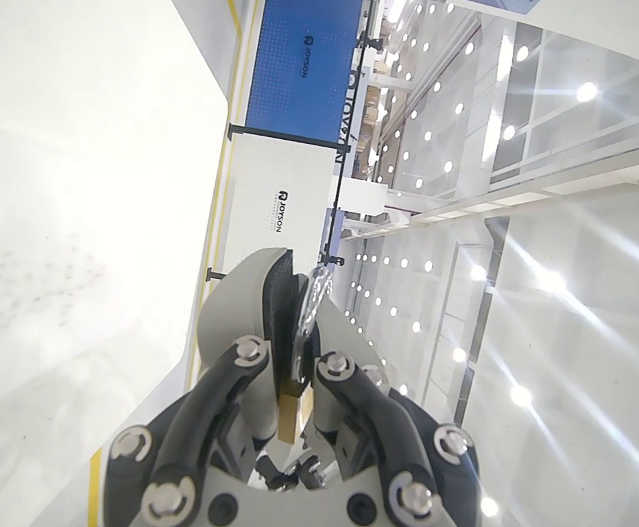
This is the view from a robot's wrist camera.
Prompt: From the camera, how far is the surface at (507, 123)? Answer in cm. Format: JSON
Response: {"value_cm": 606.4}

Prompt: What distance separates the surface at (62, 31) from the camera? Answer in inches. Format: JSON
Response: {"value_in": 9.2}

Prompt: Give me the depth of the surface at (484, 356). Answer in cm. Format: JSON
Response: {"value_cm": 645.7}

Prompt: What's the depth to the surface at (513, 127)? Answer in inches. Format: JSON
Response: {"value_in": 234.3}

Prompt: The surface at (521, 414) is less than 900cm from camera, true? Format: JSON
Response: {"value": true}

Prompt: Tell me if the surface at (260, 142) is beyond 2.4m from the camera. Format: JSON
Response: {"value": true}

